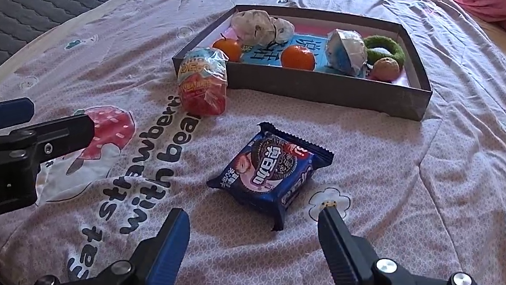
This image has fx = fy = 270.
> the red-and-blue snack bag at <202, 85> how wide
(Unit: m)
I'd say 0.049 metres.
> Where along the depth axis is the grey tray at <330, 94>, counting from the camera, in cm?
Roughly 28.0 centimetres from the viewpoint.
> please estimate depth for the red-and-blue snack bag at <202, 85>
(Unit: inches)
It's about 9.9 inches away.
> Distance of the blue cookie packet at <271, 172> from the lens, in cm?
The depth is 19.3 centimetres.
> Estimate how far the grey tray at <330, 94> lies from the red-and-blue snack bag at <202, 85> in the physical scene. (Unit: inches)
About 5.2 inches, straight-line.
